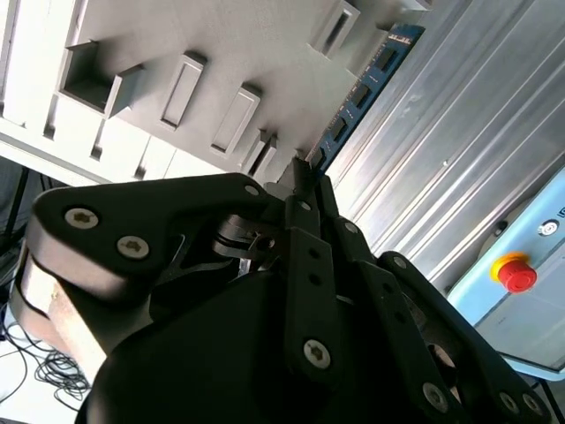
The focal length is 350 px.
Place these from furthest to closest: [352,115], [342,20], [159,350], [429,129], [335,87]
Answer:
[429,129] > [335,87] > [342,20] > [352,115] > [159,350]

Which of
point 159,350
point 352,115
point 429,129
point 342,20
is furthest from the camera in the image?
point 429,129

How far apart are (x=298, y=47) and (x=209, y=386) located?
0.25 metres

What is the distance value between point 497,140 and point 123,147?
0.33 m

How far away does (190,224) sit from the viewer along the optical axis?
98 mm

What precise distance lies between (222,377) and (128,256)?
3.1 cm

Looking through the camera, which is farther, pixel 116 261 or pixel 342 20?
pixel 342 20

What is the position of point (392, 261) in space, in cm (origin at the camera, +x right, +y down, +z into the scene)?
(3.9, 1.8, 12.3)

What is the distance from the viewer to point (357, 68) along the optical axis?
261 mm

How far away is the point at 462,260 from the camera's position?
370 millimetres

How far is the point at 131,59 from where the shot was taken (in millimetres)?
259

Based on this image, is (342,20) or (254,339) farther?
(342,20)

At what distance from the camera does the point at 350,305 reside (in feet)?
0.31

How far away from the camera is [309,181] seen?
0.15 metres

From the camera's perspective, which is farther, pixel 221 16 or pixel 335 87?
pixel 335 87

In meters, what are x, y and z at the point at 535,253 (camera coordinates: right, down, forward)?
(0.235, 0.041, 0.320)

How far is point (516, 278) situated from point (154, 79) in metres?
0.35

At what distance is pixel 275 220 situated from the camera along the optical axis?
12.0 centimetres

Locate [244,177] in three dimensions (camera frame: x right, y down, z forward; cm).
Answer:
(-1.3, -1.1, 12.4)

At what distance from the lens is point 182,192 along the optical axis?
0.10 metres

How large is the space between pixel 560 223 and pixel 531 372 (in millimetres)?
227

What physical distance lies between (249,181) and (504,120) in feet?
0.90

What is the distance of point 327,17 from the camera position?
0.805ft
